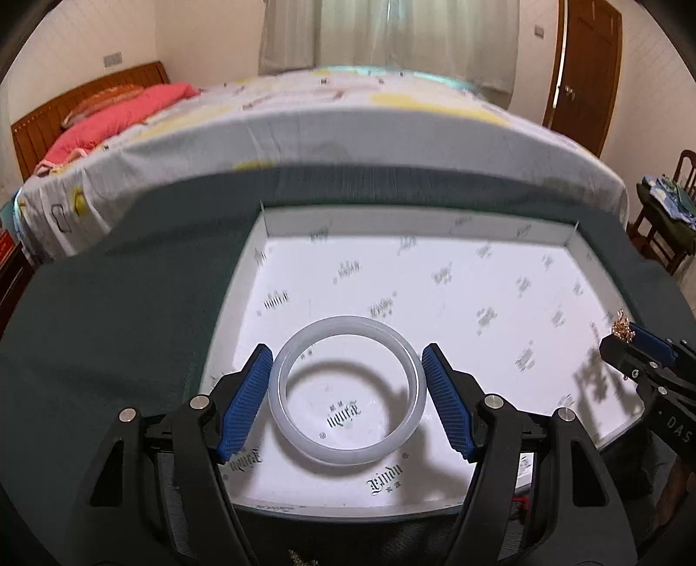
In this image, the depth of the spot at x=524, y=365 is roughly 0.14m.
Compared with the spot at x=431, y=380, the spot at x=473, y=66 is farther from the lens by 1.05m.
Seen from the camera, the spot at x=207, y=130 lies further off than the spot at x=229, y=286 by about 0.21m.
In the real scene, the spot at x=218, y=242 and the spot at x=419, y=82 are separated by 1.16m, point to point.
